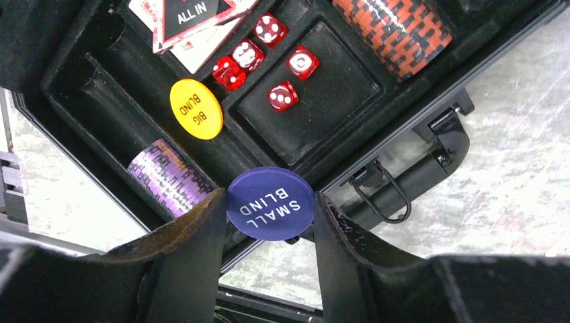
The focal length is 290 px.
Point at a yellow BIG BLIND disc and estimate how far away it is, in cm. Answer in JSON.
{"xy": [195, 109], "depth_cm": 21.9}
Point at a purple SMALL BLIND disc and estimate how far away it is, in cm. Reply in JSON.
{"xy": [270, 203], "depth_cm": 14.8}
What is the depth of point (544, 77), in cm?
19.8
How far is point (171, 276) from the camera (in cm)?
6.9
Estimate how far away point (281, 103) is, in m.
0.207
